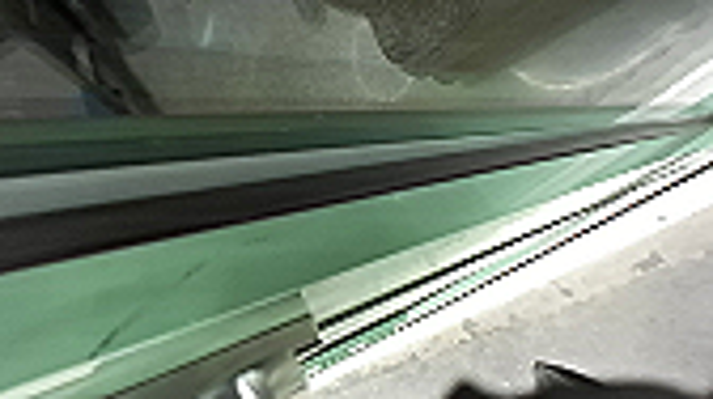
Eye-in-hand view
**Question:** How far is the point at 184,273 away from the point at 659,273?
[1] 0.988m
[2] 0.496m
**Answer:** [1]

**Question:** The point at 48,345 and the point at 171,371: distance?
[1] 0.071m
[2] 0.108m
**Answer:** [1]

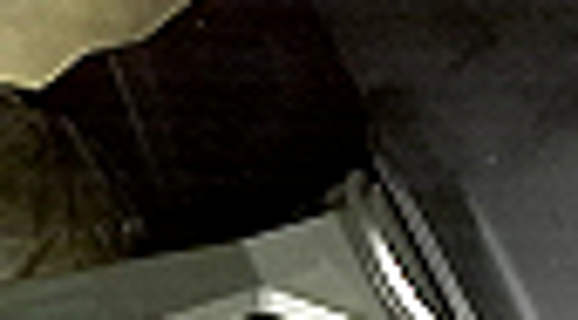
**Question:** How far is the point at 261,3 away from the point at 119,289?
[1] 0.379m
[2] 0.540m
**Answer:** [1]

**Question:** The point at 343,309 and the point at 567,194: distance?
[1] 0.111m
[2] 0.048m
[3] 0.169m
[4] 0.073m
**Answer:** [3]

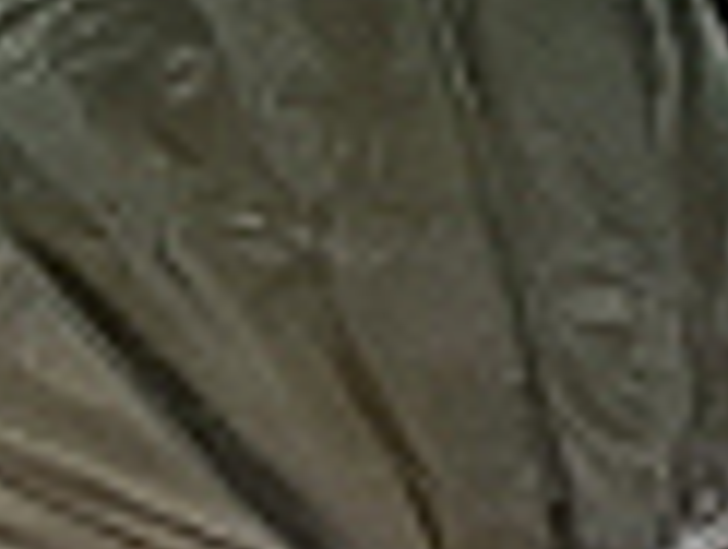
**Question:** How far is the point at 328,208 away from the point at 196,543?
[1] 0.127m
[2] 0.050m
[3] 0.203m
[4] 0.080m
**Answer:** [2]

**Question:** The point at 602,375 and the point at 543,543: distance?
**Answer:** 0.024m

